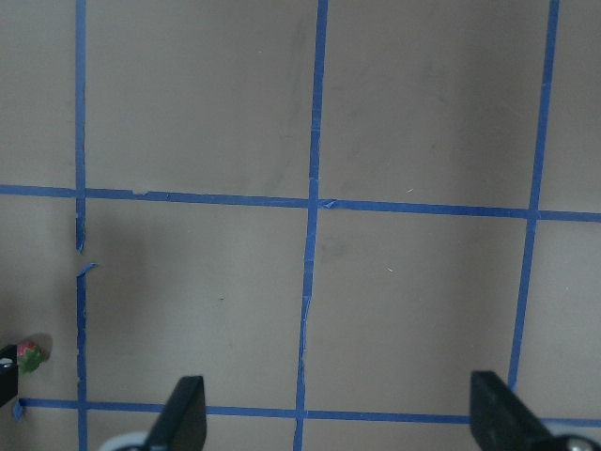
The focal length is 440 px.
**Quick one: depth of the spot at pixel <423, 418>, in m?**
0.489

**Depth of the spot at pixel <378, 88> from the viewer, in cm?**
44.7

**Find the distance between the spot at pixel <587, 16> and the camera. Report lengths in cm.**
44.1

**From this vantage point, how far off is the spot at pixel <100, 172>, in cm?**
45.2

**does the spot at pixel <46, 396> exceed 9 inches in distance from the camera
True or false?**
true

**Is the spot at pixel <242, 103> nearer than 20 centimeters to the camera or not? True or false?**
false

